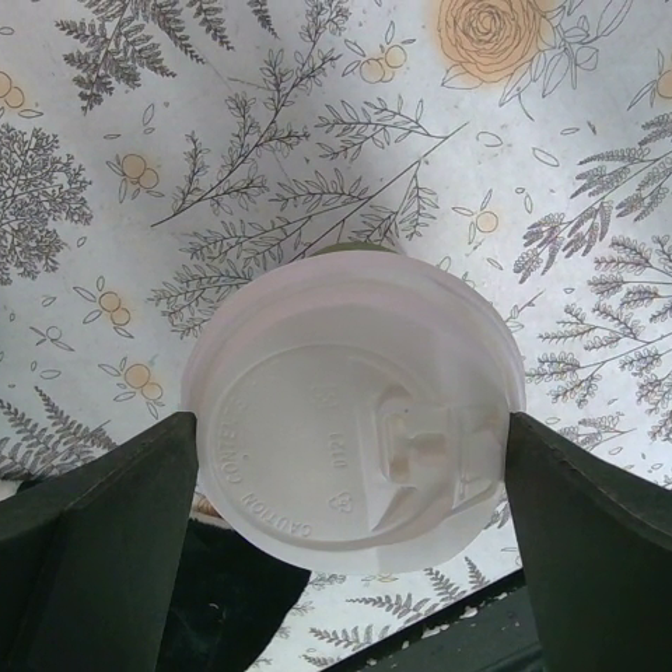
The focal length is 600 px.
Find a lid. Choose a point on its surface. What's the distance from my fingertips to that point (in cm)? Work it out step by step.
Where the fingertips would meet: at (353, 418), depth ~ 14.9 cm
Lid: at (353, 378), depth ~ 13.7 cm
Forward = object depth - fingertip depth = 13.7 - 14.9 = -1.2 cm
Right of the fingertips ~ 0.0 cm
Down from the fingertips ~ -1.1 cm
Distance = sqrt(forward**2 + right**2 + down**2) = sqrt((-1.2)**2 + 0.0**2 + (-1.1)**2) = 1.6 cm
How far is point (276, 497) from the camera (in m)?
0.150
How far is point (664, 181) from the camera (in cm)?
25.1
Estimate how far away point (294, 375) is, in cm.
13.7
